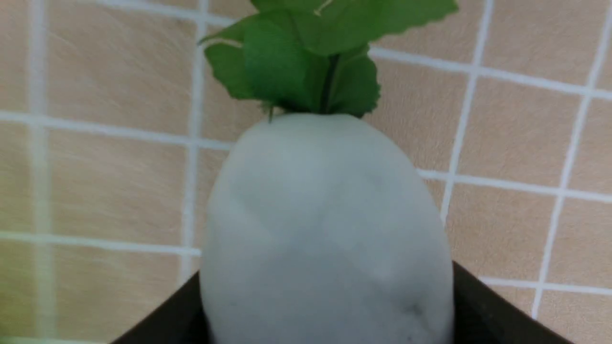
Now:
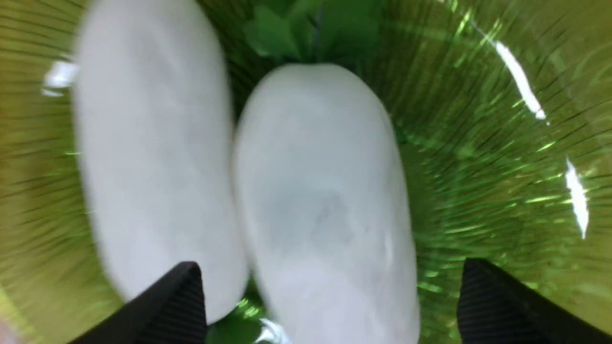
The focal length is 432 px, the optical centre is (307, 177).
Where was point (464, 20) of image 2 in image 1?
out of view
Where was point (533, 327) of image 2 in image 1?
on the gripper
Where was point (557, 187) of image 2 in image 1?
out of view
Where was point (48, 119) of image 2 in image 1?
out of view
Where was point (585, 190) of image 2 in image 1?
out of view
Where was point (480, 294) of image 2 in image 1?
on the gripper
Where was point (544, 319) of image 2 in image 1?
on the gripper
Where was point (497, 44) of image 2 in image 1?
out of view
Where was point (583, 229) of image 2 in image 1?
out of view
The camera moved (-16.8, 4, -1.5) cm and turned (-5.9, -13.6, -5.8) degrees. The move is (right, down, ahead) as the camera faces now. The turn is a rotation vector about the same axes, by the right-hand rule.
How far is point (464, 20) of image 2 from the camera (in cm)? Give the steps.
Same point in image 1: out of view, so can't triangulate
Estimated depth ≈ 14.8 cm
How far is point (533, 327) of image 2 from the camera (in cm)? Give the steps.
Same point in image 1: it moves with the camera, so can't triangulate
Estimated depth ≈ 9.7 cm
